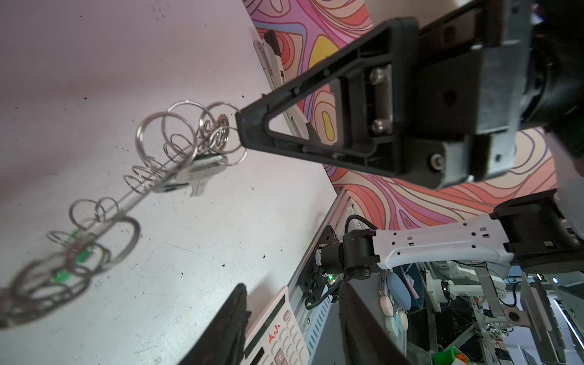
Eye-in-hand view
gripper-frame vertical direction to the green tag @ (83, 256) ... down
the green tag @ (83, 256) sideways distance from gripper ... 21 centimetres to the left
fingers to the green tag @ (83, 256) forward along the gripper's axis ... 9 centimetres
